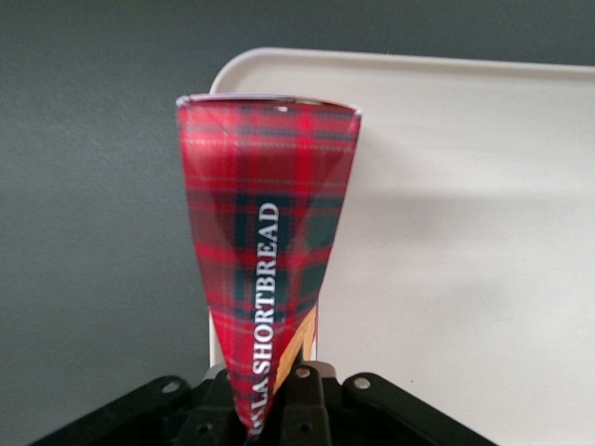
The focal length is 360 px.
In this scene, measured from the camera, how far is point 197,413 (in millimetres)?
90

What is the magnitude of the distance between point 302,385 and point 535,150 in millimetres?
210

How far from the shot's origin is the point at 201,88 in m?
0.206

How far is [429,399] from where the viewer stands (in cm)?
24.9

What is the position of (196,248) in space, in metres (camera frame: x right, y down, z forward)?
(-0.029, 0.006, 0.102)

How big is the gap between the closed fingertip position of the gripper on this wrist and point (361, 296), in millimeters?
87

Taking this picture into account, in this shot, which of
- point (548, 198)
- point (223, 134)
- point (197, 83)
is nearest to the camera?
point (223, 134)

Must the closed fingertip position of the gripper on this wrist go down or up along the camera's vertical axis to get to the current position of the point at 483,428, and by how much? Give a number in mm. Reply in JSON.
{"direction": "down", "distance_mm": 92}

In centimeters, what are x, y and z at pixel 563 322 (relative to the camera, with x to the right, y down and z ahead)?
(18.2, 6.5, 24.7)

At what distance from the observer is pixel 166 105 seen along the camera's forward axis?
0.678 ft

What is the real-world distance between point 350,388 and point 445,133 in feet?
0.560

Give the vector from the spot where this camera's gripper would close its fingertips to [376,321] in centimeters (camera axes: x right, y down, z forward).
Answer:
(6.2, 0.9, 7.3)

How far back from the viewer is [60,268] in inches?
8.60

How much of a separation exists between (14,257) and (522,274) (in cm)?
32.1

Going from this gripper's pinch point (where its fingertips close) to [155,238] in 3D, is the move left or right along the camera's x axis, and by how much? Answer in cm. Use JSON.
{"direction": "left", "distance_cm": 7.6}

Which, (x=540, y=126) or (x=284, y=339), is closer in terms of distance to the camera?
(x=284, y=339)

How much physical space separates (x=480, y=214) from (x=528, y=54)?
0.099 meters

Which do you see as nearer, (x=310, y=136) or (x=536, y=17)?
(x=310, y=136)

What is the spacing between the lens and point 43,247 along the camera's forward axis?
0.708 ft

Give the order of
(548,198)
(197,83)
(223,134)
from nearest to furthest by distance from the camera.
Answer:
(223,134), (197,83), (548,198)

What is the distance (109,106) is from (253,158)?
16.0 cm

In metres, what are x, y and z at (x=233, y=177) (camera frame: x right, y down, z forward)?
(-0.017, -0.012, 0.090)

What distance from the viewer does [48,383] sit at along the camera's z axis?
0.756ft

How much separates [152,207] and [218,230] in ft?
0.456

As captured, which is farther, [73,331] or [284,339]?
[73,331]

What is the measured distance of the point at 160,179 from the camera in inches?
8.41

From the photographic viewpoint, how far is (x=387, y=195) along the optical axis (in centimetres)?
22.3
